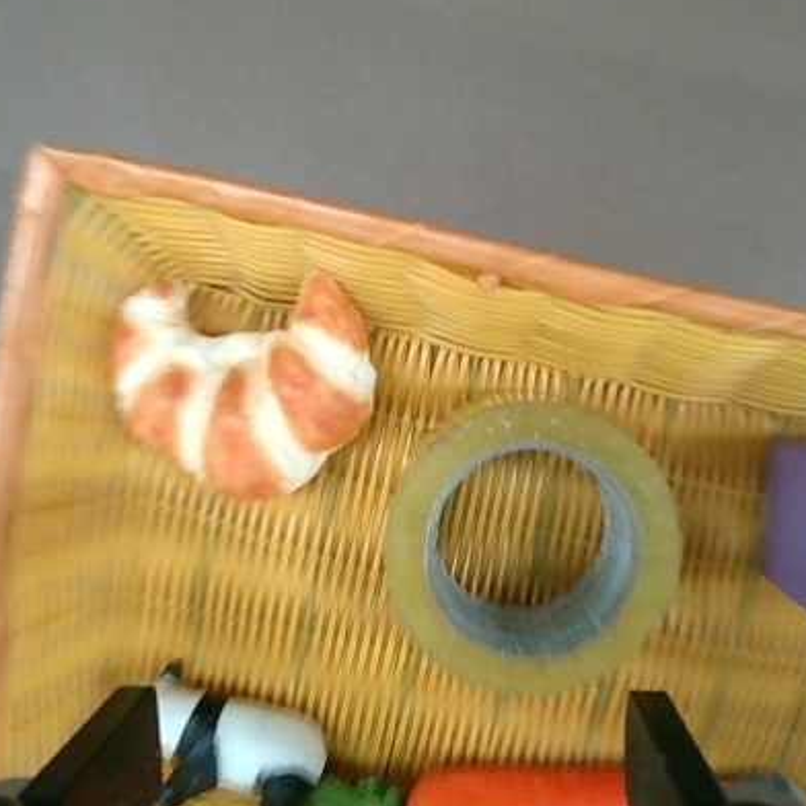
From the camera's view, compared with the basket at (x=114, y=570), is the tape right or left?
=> Right
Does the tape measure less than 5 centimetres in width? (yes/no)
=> No
